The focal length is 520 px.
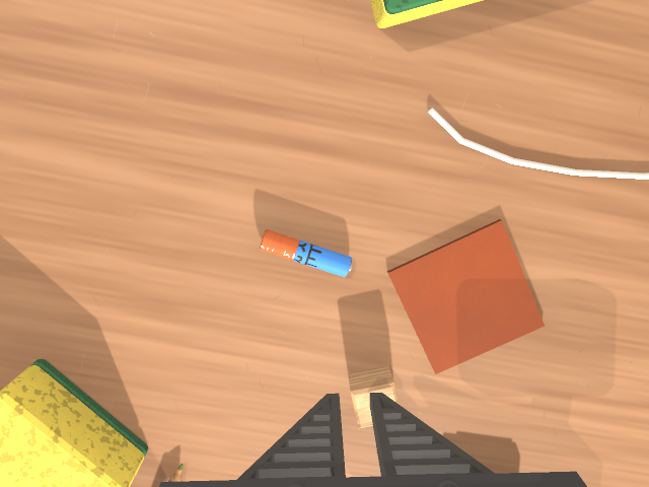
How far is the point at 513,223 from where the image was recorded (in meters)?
0.254

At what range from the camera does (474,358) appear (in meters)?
0.270

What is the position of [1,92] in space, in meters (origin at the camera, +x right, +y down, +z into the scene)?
(-0.147, -0.069, 0.236)

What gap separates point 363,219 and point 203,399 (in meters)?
0.126

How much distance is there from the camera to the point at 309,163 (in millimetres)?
246

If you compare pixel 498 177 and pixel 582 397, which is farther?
pixel 582 397

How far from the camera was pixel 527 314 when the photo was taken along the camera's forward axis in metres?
0.262

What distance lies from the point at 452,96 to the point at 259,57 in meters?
0.091

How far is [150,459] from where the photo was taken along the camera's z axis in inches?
10.98

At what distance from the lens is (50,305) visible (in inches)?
10.18

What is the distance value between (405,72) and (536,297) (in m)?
0.131

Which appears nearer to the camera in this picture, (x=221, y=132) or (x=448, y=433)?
(x=221, y=132)

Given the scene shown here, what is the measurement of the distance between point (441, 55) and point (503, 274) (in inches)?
4.32

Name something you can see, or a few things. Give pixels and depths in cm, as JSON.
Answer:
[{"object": "battery", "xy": [305, 253], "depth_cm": 24.5}, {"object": "tile", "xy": [466, 296], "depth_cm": 25.9}, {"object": "block", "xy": [366, 386], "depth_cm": 25.3}]

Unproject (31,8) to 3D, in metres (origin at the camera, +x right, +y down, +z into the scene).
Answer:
(-0.129, -0.103, 0.228)

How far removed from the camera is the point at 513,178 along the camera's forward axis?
0.818 ft

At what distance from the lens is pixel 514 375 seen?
27.3cm
